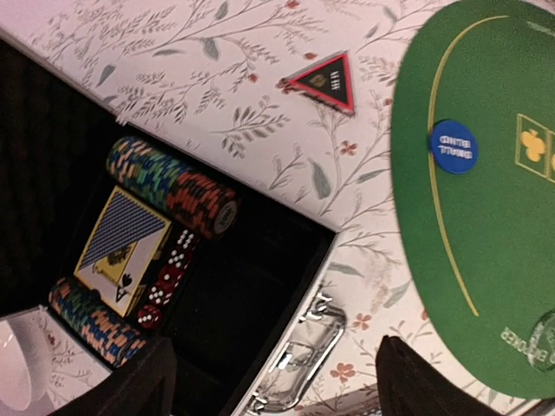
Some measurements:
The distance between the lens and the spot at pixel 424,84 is 9.1in.
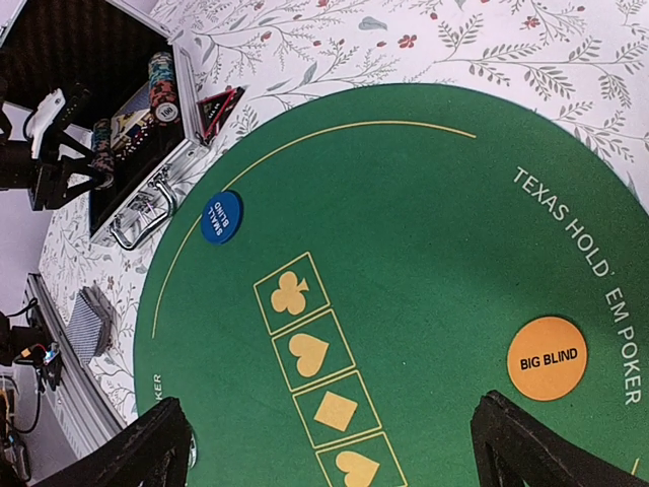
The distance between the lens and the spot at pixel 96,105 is 16.6in.
